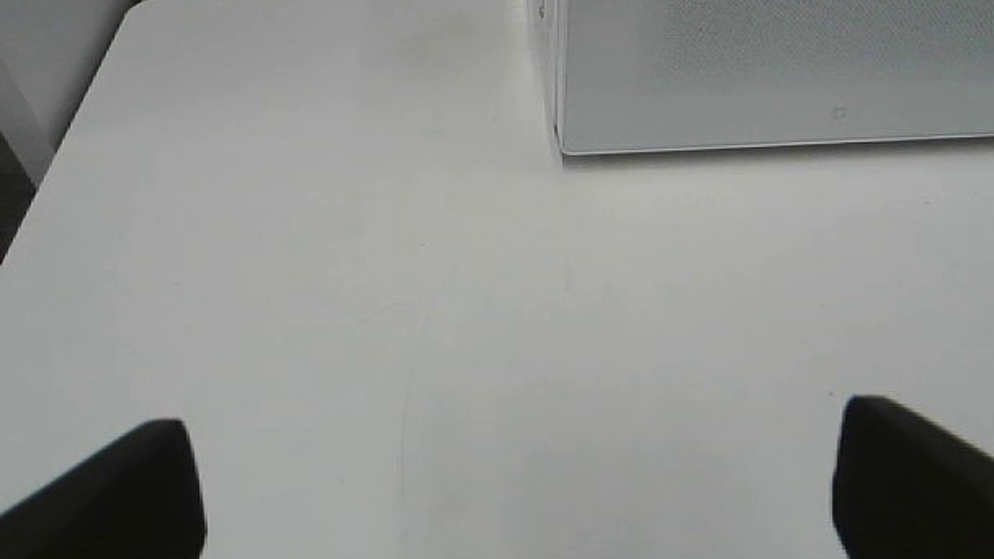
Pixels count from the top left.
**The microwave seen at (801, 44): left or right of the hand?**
right

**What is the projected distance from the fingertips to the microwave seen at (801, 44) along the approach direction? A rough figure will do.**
34 cm

